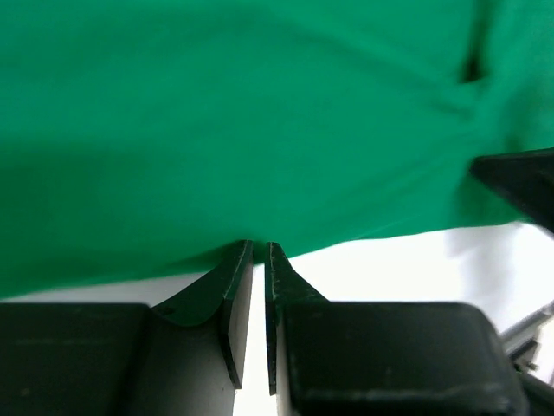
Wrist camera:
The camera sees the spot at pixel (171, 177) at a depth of 12.9 cm.
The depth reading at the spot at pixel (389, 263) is 22.2 cm.
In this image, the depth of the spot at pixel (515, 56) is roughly 22.5 cm.
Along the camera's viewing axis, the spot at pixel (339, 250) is 18.8 cm out.
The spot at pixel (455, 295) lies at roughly 29.8 cm from the camera.
